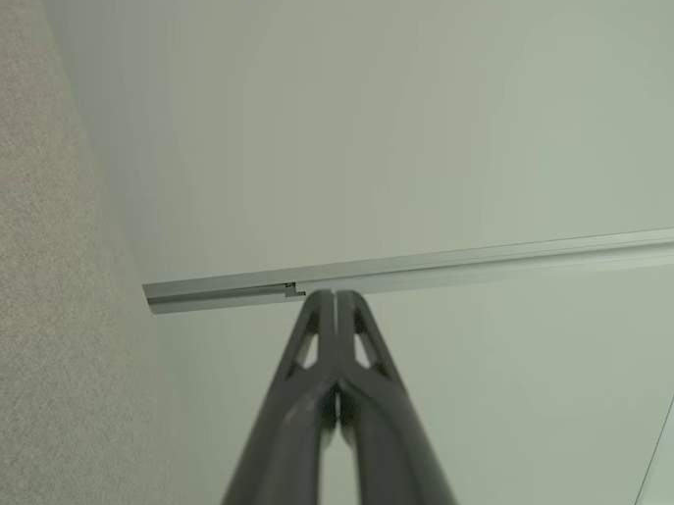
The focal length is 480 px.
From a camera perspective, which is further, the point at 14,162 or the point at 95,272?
the point at 95,272

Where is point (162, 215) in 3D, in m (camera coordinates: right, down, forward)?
(-0.261, -0.057, 0.727)

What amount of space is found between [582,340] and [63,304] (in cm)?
89.7

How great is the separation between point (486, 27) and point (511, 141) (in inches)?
6.59

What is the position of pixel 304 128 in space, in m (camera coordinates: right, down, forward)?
(-0.045, -0.177, 0.691)

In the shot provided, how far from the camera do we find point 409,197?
75.4 cm

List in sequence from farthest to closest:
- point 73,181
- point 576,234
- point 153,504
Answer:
point 576,234, point 153,504, point 73,181

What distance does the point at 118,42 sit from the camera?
0.616 m

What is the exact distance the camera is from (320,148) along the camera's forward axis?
706 millimetres

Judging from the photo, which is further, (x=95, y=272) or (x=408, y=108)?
(x=408, y=108)

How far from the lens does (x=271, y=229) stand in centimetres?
75.8

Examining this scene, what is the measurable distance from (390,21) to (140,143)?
38.0 cm

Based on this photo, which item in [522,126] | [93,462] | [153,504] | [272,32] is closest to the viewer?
[93,462]

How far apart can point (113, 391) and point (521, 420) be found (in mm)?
895

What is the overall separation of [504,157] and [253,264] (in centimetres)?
42.8

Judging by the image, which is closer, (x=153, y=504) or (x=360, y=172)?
(x=153, y=504)

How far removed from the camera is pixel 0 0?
0.282 metres

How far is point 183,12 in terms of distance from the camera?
60.8cm

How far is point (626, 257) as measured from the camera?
81.6 cm

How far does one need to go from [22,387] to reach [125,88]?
0.505m

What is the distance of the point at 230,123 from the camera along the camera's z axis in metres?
0.676

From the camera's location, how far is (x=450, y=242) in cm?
79.8

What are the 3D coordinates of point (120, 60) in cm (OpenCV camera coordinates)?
(-27.9, -24.9, 62.5)
